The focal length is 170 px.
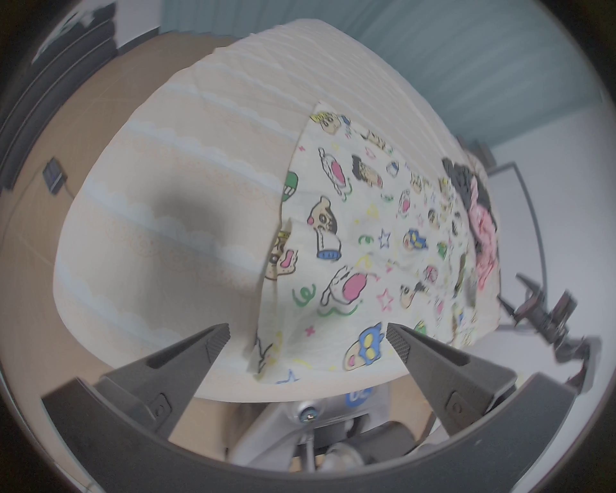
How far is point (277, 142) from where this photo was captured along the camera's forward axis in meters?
0.16

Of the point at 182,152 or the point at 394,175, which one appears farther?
the point at 394,175

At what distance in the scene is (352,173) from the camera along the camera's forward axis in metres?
0.20

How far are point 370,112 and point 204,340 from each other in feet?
1.38

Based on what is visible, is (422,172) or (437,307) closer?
(437,307)

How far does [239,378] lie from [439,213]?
1.435 feet

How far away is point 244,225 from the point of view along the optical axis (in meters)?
0.13

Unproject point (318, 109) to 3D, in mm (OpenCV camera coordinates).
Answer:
(16, -200, 201)

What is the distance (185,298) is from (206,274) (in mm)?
23

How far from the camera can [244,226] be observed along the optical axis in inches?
5.17

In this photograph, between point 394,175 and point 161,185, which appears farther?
point 394,175

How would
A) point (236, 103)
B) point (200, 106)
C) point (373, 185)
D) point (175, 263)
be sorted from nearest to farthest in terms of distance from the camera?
point (175, 263)
point (200, 106)
point (236, 103)
point (373, 185)

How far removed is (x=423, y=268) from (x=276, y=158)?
259 mm

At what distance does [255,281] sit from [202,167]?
0.11 meters

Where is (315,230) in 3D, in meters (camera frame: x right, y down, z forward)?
(0.007, -0.013, 0.140)

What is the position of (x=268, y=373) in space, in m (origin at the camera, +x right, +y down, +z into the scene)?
(-0.032, 0.104, 0.114)

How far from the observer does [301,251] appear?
0.13 meters

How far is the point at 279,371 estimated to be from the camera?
0.12 metres

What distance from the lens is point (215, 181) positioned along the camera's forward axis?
12.6cm

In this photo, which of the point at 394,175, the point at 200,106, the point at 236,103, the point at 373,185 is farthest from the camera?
the point at 394,175

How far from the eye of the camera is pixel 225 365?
0.334ft

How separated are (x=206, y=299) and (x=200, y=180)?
0.10 metres

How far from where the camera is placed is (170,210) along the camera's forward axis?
10.5 cm
